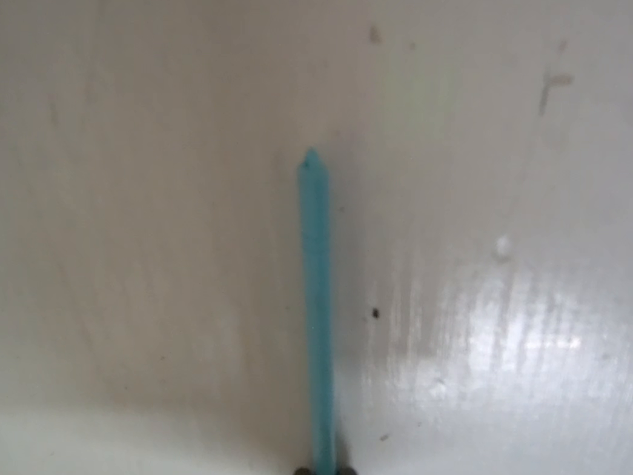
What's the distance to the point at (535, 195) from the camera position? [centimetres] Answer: 6.9 centimetres
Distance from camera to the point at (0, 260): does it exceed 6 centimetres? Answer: yes
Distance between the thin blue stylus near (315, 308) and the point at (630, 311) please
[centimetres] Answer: 6.0 centimetres
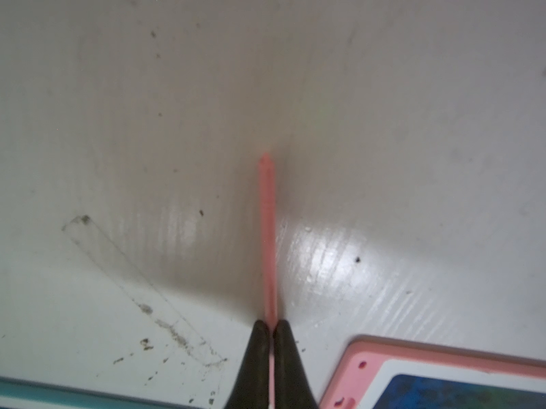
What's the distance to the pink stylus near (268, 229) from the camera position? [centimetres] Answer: 8.2 centimetres
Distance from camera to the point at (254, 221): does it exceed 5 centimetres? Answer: yes
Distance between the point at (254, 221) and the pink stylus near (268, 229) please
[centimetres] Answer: 0.6 centimetres
